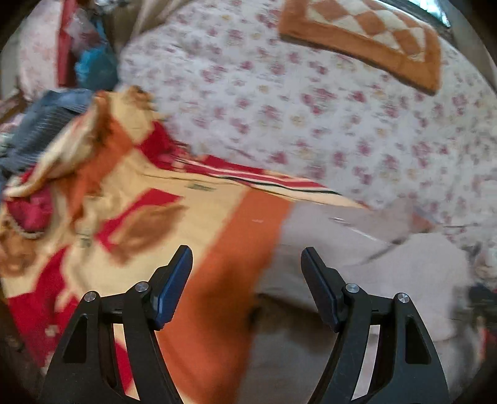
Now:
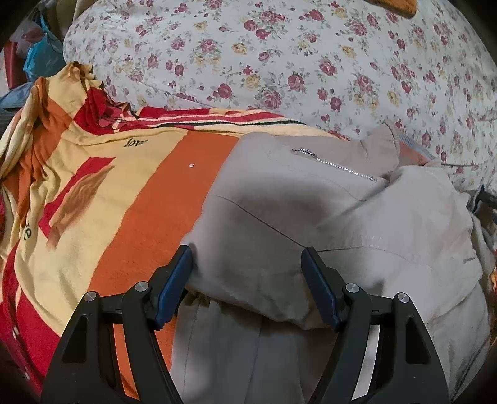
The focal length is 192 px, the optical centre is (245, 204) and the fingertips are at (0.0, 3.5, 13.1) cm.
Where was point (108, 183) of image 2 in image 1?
[182, 221]
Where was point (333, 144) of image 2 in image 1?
[361, 213]
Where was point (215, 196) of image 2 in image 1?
[276, 248]
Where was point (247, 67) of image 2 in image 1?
[302, 140]
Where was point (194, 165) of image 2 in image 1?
[258, 220]
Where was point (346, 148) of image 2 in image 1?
[370, 217]
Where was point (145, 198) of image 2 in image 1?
[222, 242]
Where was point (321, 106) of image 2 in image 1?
[355, 181]
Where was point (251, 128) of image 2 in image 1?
[299, 193]
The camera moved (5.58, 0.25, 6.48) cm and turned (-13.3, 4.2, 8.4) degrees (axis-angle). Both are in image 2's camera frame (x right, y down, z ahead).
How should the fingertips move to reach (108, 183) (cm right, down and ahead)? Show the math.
Match in image 1: (182, 221)
Lens distortion: too large to triangulate
Depth ~ 17.5 cm
Right of the camera ~ -15.5 cm
Down from the camera ~ -2.3 cm
From the fingertips = (right, down, depth) - fingertips = (-15.5, -2.3, 17.5) - (0.0, 3.5, 13.1) = (-15.5, -5.8, 4.4) cm
Between the fingers? no
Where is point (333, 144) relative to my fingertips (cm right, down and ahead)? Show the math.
Match in image 1: (361, 213)
Lens distortion: too large to triangulate
Depth ~ 23.1 cm
Right of the camera ~ 11.9 cm
Down from the camera ~ -8.1 cm
From the fingertips = (right, down, depth) - fingertips = (11.9, -8.1, 23.1) - (0.0, 3.5, 13.1) = (11.9, -11.6, 10.0) cm
Between the fingers? no
